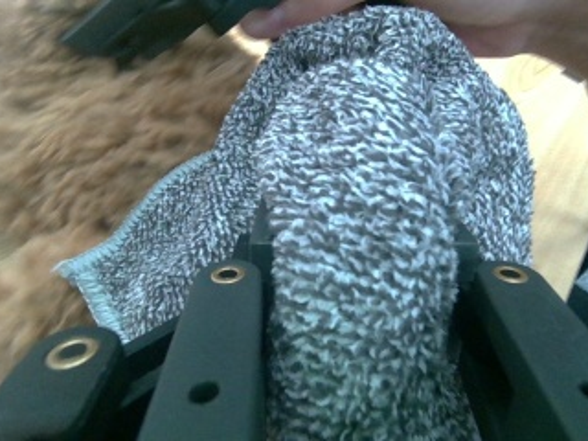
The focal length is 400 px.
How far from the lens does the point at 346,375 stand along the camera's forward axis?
0.072 m

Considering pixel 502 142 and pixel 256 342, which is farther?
pixel 502 142

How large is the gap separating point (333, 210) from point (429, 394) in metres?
0.040

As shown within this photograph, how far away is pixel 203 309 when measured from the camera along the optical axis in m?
0.070

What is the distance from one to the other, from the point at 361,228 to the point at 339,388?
3.0 cm

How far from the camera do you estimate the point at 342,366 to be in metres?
0.072

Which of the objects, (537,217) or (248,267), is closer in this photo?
(248,267)

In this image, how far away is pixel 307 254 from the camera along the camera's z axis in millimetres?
77

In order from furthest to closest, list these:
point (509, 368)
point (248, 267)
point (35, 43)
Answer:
point (35, 43) > point (248, 267) > point (509, 368)

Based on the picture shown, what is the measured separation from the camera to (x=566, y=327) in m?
0.060

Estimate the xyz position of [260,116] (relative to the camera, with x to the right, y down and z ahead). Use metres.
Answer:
(-0.010, -0.031, 0.119)

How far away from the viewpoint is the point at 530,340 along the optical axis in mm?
58

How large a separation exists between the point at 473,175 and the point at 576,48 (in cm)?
12.2

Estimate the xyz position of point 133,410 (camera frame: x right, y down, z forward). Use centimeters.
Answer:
(-2.6, 3.1, 6.7)

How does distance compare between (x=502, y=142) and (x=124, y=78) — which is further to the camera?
(x=124, y=78)

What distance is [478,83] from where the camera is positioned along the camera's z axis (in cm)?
10.3

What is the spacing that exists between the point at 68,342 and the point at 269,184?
0.153 feet

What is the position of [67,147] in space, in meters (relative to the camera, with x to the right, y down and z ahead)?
(-0.097, -0.031, 0.177)

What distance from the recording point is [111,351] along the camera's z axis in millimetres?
65

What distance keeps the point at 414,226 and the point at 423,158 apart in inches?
0.62

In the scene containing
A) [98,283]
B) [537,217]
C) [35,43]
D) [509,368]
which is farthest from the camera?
[537,217]

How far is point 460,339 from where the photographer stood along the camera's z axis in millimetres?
80

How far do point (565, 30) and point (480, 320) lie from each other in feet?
0.497
